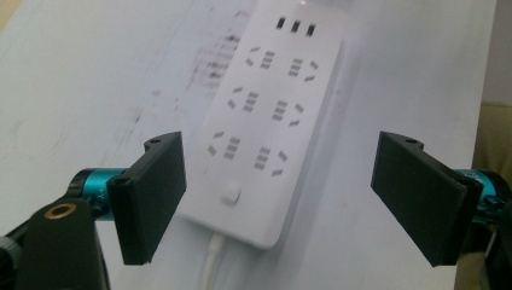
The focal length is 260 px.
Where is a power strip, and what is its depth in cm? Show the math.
Position in the image: (245, 160)
Opposite edges: (214, 100), (311, 133)
Size in pixels = sqrt((311 - 214)**2 + (133 - 100)**2) = 102 px
True size ~ 8.4 cm
Distance from the camera = focal length * true size / size in pixels = 260 * 8.4 / 102 = 21.4 cm
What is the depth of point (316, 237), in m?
0.207
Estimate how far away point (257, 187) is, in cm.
19.4
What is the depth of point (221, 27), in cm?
27.7
